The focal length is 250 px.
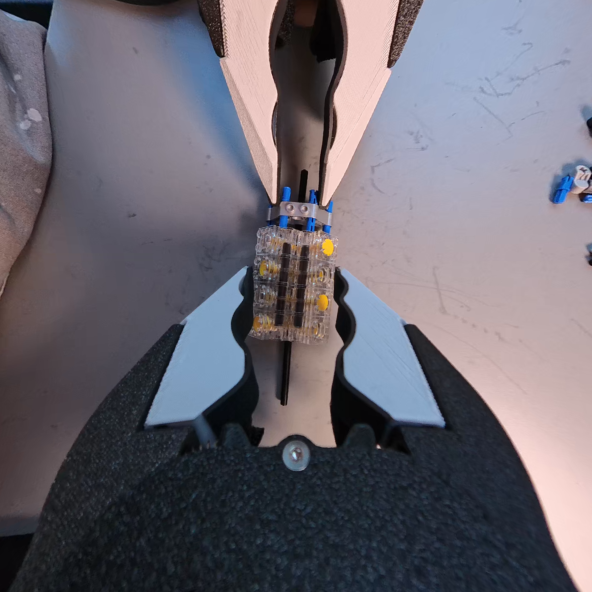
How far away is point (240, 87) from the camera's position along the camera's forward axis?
0.109m

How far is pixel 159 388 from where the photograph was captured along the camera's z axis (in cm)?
6.9

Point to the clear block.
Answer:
(294, 288)

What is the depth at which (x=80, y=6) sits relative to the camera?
7.29 inches

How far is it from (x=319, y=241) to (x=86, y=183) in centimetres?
17.6

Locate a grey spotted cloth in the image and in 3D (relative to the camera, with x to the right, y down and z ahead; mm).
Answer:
(22, 144), at (-179, -100, 163)

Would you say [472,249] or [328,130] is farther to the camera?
[472,249]

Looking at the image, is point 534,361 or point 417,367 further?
point 534,361

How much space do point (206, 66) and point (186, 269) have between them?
146 millimetres

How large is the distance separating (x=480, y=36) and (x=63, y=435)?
1.281ft

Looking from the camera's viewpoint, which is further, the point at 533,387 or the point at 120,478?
the point at 533,387

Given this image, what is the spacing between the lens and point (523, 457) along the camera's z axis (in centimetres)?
15.1

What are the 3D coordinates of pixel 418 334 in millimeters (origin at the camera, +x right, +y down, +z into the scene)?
(44, 14, 89)

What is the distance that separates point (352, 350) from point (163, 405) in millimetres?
57

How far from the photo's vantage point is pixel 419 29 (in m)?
0.168

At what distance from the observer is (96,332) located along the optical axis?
17.4 centimetres

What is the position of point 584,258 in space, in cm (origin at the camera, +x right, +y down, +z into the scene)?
(17.9, -2.3, 15.4)

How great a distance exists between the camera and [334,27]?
0.107m

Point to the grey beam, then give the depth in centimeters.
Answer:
[296,210], 14.2 centimeters

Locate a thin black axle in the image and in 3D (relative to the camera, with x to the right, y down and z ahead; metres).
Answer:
(285, 374), at (-0.007, 0.051, 0.159)

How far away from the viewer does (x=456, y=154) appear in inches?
6.40
